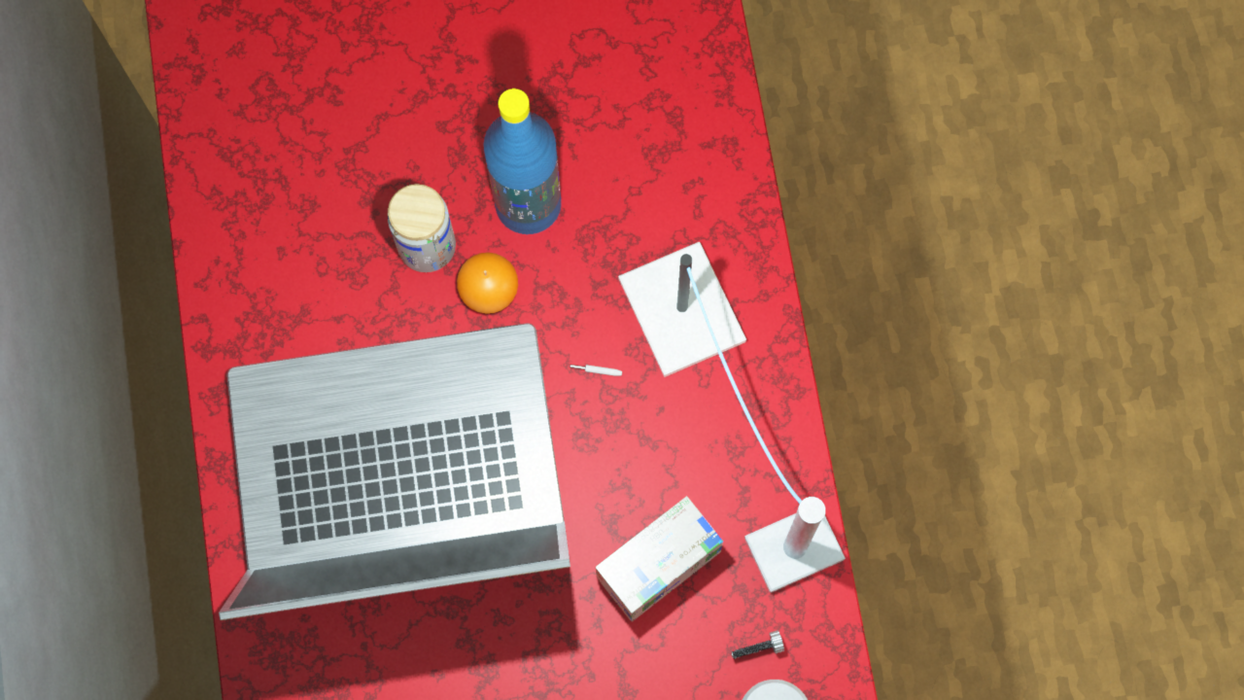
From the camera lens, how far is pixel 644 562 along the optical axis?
2.15 m

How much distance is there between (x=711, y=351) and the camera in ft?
7.45

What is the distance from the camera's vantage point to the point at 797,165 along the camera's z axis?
3266mm

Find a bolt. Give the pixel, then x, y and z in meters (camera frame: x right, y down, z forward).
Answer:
[762, 646], at (0.150, 0.316, 2.184)

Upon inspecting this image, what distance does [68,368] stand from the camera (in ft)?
7.19

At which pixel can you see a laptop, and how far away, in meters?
(394, 470), 2.239 meters

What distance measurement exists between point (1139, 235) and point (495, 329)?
53.56 inches

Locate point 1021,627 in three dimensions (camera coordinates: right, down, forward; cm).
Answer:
(60.1, 41.7, 307.1)

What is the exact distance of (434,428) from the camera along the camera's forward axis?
2251mm

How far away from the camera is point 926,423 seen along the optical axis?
10.349ft

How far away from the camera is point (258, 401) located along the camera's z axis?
7.416 feet

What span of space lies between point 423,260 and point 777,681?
23.80 inches

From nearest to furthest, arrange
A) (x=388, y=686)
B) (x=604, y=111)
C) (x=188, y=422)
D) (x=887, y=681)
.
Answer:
(x=388, y=686), (x=604, y=111), (x=188, y=422), (x=887, y=681)

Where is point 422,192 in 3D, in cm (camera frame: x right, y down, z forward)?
(-21.5, -17.0, 220.5)

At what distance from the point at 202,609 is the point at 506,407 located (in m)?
0.71

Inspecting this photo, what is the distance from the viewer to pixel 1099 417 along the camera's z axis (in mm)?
3156

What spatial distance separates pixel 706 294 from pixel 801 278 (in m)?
0.95

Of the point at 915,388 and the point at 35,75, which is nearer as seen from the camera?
the point at 35,75
